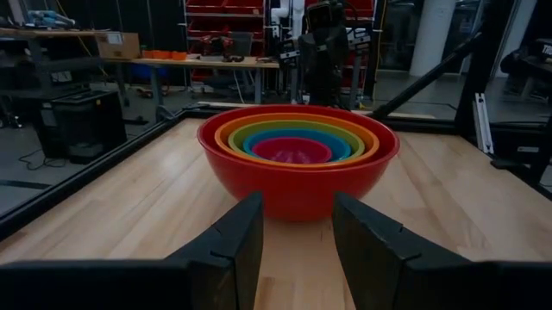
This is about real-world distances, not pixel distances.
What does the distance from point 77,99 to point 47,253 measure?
2.424 m

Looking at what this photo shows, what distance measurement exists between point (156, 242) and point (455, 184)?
0.473 meters

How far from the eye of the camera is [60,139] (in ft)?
7.721

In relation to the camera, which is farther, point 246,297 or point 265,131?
point 265,131

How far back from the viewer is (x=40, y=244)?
32.2cm

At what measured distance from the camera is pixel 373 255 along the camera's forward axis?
2.87 inches

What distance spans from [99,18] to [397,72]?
4558 millimetres

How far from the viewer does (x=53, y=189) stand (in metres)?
0.402

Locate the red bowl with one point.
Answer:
[297,164]

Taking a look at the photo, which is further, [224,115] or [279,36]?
[279,36]

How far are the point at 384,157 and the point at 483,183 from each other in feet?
0.977

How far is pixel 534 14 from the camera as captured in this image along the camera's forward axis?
3.888 meters

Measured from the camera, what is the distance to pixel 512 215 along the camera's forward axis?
395 millimetres

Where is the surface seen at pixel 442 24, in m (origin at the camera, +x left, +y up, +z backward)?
(-2.545, 2.071, -4.292)

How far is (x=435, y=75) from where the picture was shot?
2.318ft

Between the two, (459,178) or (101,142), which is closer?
(459,178)

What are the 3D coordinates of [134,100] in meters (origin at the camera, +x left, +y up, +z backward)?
(2.040, 0.818, -3.956)

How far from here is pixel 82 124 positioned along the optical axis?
225.3 centimetres
